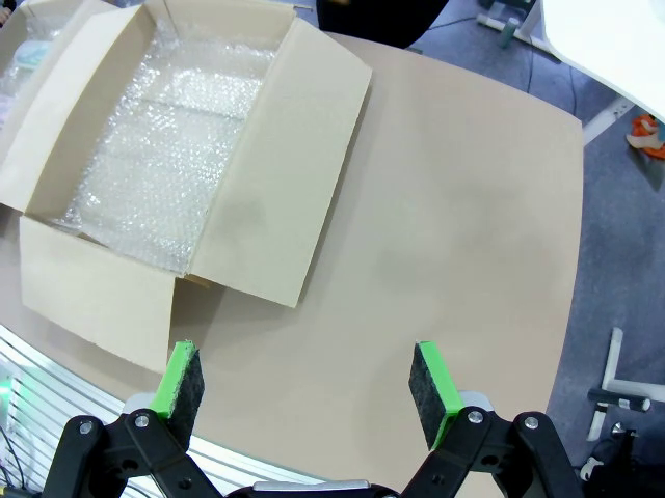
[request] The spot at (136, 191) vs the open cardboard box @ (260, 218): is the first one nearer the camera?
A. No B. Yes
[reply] A. No
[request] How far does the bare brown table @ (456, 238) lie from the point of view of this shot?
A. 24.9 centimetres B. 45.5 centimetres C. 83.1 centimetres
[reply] B. 45.5 centimetres
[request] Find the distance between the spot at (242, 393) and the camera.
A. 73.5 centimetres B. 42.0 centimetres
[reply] B. 42.0 centimetres
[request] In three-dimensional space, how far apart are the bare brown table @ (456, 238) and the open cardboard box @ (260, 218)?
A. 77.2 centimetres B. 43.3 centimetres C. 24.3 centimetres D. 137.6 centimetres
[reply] C. 24.3 centimetres
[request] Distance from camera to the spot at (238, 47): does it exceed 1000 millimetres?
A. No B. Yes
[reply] A. No
